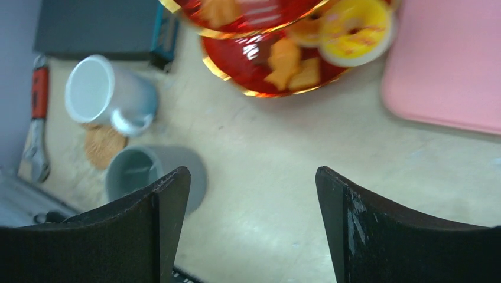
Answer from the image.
Prompt: Would swinging the camera right bring the white mug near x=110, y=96 closer to the middle of the image?
Response: No

Prompt: If a crop mistakenly cut the white mug out of the photo, which half was kept, right or left?
Response: Right

